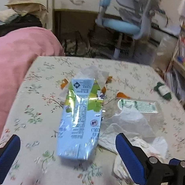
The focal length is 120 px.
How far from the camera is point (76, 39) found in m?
1.39

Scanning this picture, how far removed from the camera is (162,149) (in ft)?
0.69

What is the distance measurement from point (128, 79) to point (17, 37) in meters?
0.49

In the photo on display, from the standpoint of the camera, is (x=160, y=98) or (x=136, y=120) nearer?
(x=136, y=120)

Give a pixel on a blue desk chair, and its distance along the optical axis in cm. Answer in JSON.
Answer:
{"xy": [124, 22], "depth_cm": 76.0}

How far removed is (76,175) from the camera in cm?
15.3

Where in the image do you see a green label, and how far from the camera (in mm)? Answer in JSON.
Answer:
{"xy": [138, 108], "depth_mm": 203}

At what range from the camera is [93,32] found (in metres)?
1.46

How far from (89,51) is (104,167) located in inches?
56.15

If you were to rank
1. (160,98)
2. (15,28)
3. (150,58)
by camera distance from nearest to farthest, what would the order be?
(160,98) → (15,28) → (150,58)

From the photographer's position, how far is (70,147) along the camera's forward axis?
0.474 feet

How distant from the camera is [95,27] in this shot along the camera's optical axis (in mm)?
1446

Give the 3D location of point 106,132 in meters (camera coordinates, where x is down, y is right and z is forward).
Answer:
(0.066, 0.024, 0.196)

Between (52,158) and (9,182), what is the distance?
0.08 meters

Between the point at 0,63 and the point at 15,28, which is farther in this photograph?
the point at 15,28

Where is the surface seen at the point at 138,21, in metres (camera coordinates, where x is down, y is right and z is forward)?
(-0.504, 0.359, 0.736)

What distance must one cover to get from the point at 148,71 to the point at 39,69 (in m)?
0.41

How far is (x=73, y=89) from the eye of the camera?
0.20 meters

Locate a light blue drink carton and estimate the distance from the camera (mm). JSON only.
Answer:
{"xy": [80, 120], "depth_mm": 170}

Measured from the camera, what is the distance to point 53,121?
0.726 feet
